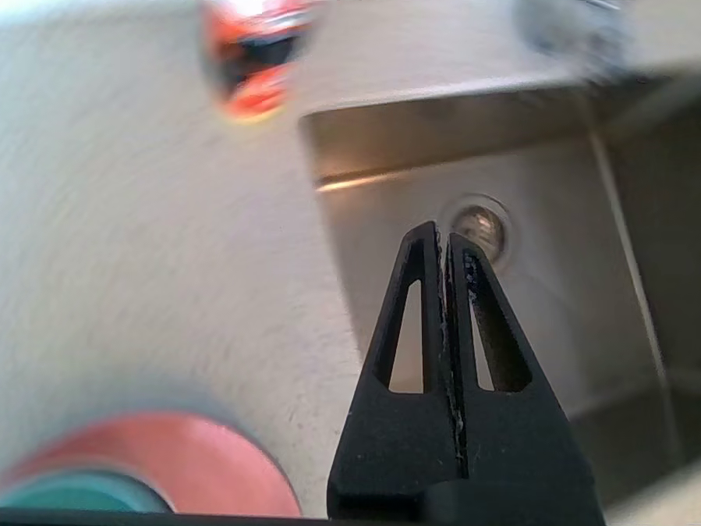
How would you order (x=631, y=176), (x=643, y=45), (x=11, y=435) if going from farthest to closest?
(x=631, y=176) > (x=643, y=45) > (x=11, y=435)

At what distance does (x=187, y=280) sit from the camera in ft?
1.274

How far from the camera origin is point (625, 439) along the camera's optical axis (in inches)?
22.61

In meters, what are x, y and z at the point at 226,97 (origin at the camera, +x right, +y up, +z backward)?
(-0.101, 0.136, -0.425)

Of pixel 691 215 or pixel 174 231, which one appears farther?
pixel 691 215

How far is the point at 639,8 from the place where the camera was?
1.818 feet

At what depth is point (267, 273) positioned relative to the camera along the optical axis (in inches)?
15.90

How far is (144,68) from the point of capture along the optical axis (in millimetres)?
414

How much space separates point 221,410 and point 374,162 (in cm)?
35.8

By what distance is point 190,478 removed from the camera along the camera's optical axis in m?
0.356

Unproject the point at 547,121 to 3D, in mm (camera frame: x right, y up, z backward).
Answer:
(258, 185, -642)

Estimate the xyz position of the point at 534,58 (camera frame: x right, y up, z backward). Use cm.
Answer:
(19.0, 21.1, -50.7)

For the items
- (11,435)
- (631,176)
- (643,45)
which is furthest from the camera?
(631,176)

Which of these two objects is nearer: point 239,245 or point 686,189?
point 239,245

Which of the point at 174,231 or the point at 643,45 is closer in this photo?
the point at 174,231

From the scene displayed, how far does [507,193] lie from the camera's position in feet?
2.365

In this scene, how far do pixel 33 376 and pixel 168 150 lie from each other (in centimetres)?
18.6

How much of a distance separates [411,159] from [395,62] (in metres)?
0.185

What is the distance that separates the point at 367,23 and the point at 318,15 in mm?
46

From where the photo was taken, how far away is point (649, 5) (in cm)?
55.8

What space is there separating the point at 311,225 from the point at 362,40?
0.184m

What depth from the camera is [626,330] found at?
729 millimetres

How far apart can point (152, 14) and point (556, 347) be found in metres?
0.620
